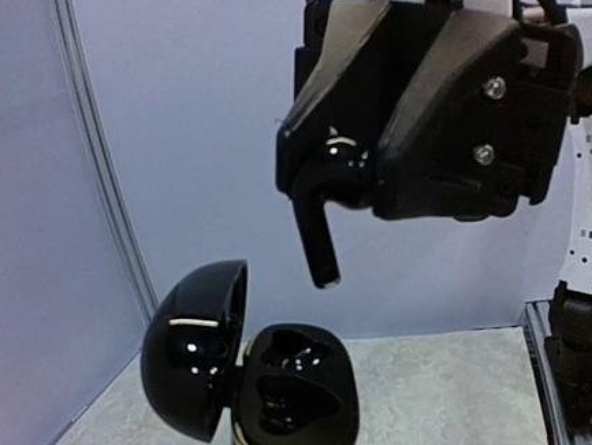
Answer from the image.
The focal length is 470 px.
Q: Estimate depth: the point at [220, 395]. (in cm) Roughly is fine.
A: I'd estimate 8 centimetres.
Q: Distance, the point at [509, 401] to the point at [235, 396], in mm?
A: Roughly 561 millimetres.
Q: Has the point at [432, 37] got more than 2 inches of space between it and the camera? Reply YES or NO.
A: YES
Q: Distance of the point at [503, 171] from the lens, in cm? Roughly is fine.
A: I'd estimate 15 centimetres.
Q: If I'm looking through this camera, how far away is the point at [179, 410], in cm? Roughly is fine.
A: Looks like 8 centimetres.
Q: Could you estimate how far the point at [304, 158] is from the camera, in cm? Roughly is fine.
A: 10 centimetres from the camera.
